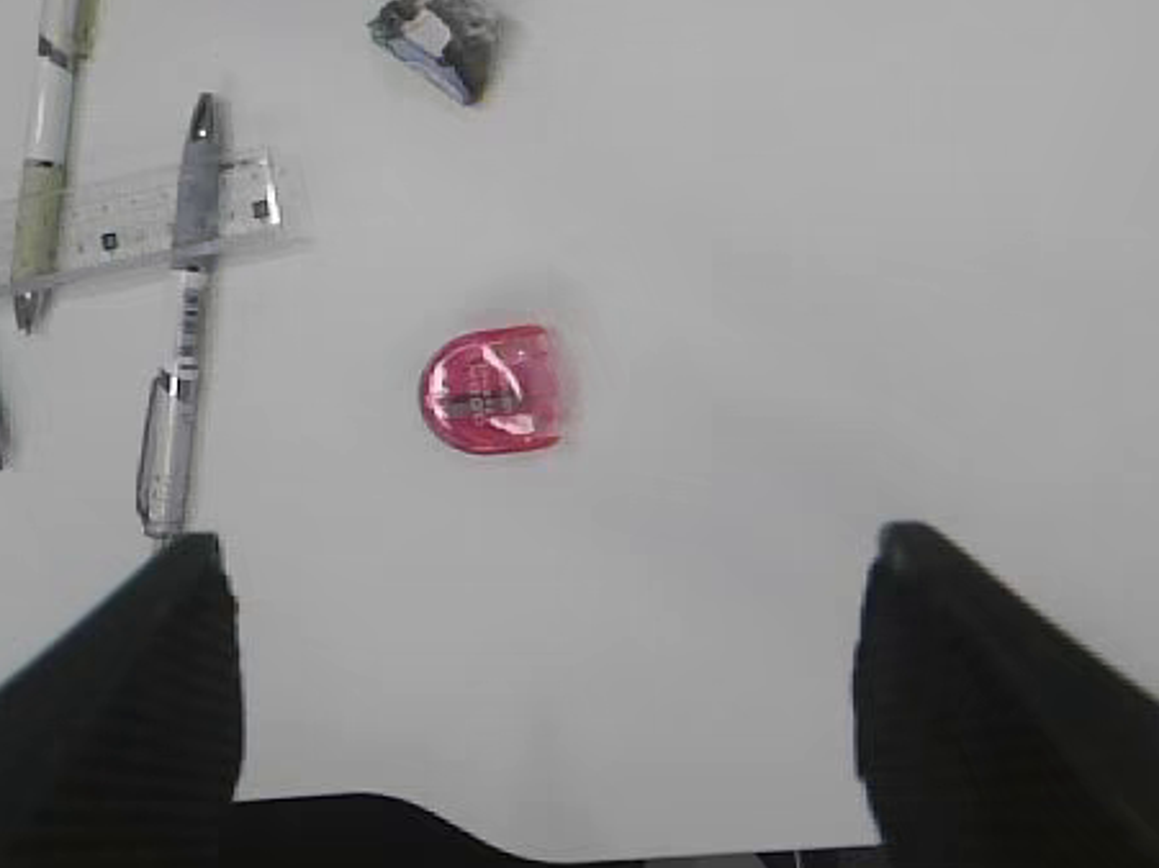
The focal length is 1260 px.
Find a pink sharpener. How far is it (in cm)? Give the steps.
Position in the image: (492, 389)
Edges: (422, 389), (561, 389)
Size in the image = 561 - 422 = 139 px
Real size ~ 4.0 cm
Distance = focal length * real size / size in the image = 1260 * 4.0 / 139 = 36.3 cm
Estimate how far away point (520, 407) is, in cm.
36.6
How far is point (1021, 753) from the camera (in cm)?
8.4
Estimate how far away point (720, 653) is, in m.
0.369
